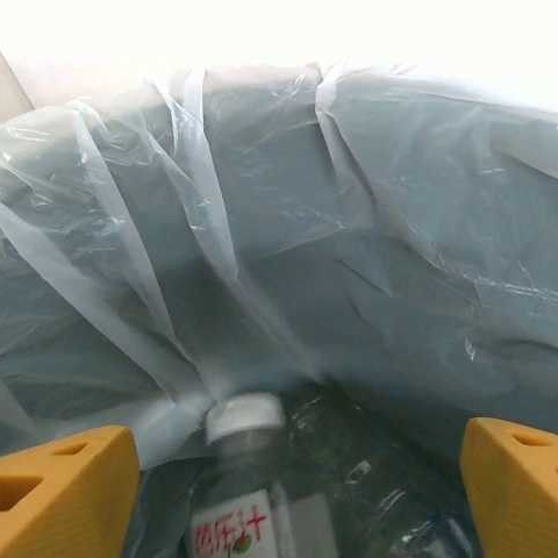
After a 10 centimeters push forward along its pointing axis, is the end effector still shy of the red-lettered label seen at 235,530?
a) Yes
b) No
b) No

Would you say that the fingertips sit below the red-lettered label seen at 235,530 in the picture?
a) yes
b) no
b) no

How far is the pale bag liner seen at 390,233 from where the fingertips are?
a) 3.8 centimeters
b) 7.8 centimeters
b) 7.8 centimeters

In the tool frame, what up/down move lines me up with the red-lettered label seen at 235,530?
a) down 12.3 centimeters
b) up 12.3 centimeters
a) down 12.3 centimeters

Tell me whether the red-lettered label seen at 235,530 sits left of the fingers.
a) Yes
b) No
a) Yes

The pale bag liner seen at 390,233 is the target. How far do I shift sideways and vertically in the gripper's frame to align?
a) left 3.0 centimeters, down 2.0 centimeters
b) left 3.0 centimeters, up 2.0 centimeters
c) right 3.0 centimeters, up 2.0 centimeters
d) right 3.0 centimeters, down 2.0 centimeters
c) right 3.0 centimeters, up 2.0 centimeters

